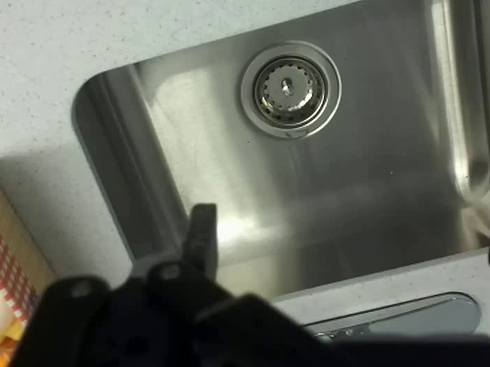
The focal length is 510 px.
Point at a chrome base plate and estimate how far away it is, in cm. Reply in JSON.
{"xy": [429, 316], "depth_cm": 51.2}
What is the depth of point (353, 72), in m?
0.585
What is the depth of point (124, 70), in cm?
54.8
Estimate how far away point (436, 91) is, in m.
0.579
